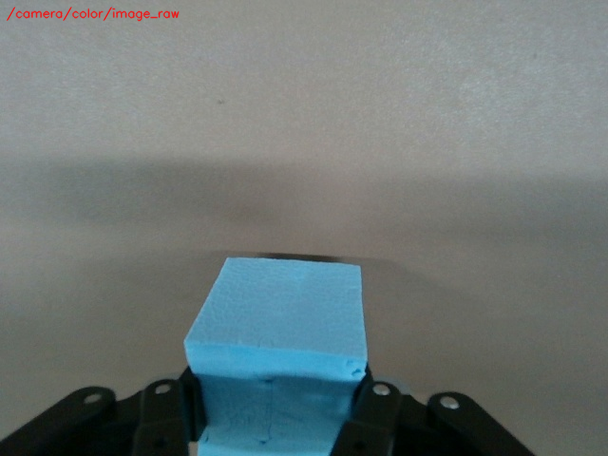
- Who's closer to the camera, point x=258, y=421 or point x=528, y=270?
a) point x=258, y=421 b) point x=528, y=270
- a
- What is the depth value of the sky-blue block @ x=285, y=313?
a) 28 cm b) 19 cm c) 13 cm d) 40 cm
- c
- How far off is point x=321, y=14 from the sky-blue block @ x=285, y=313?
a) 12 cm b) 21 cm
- a
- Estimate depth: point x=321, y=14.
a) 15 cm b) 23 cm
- a
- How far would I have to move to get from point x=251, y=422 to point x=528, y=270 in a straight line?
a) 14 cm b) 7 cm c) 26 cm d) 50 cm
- a
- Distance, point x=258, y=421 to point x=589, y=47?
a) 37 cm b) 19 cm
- b
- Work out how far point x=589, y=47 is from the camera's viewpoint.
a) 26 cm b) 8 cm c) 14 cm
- c
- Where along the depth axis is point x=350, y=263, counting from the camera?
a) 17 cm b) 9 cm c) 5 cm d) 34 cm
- a
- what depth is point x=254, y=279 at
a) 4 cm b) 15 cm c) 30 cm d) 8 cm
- b
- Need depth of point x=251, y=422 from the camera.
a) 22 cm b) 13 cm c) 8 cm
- b
